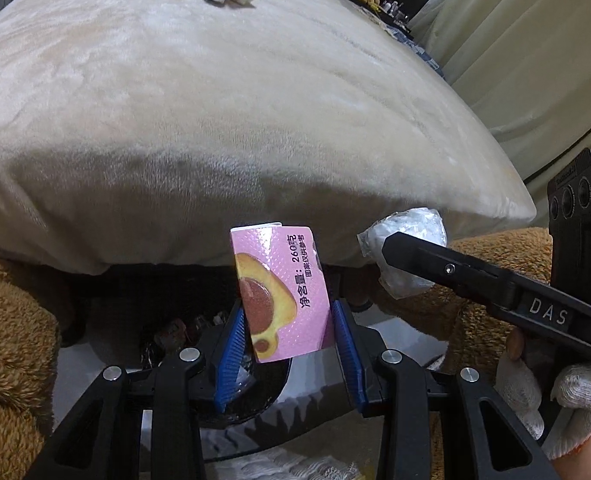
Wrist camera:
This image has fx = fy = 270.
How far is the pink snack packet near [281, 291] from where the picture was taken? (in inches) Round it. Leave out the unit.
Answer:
4
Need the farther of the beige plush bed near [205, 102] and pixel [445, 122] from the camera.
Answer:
pixel [445, 122]
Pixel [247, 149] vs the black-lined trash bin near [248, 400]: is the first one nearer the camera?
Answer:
yes
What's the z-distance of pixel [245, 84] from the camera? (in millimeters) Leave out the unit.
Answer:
166
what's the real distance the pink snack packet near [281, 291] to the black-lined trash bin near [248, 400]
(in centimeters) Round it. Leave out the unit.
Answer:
39
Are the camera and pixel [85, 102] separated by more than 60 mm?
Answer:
yes
